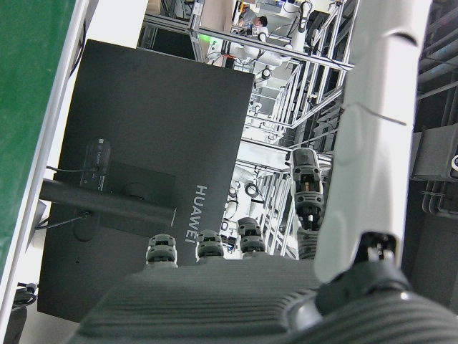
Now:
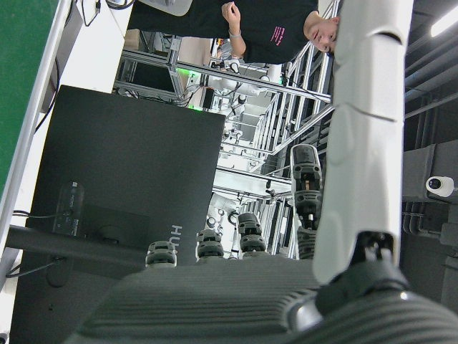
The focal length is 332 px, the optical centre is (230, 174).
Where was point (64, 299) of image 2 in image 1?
[90, 253]
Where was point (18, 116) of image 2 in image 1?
[57, 45]
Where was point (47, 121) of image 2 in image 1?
[74, 77]
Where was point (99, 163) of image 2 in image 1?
[124, 120]
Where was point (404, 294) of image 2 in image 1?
on the gripper
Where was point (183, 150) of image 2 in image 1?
[209, 110]
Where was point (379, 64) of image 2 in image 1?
moved
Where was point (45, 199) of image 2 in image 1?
[72, 155]
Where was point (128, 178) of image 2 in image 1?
[153, 137]
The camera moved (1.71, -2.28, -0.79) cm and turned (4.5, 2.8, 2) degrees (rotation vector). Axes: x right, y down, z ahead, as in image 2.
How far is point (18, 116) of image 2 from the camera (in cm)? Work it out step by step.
In image 1: (57, 45)
Lens distortion: small
Corrected for the turn = (57, 45) rotated by (-4.5, -2.8, -2) degrees = (37, 77)
Disparity in y = 77 − 116 = -39 px
Pixels from centre = 77 − 174 = -97 px
Depth = (focal length × move down − pixels from centre × move ahead) / disparity = (332 × (-2.28) − (-97) × (-0.79)) / (-39) = (-756.96 − 76.63) / (-39) = -833.59 / (-39) = 21.4 cm
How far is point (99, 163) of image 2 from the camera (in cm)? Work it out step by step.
In image 1: (124, 120)
Lens distortion: small
Corrected for the turn = (124, 120) rotated by (-4.5, -2.8, -2) degrees = (106, 150)
Disparity in y = 150 − 163 = -13 px
Pixels from centre = 150 − 174 = -24 px
Depth = (focal length × move down − pixels from centre × move ahead) / disparity = (332 × (-2.28) − (-24) × (-0.79)) / (-13) = (-756.96 − 18.96) / (-13) = -775.92 / (-13) = 59.7 cm
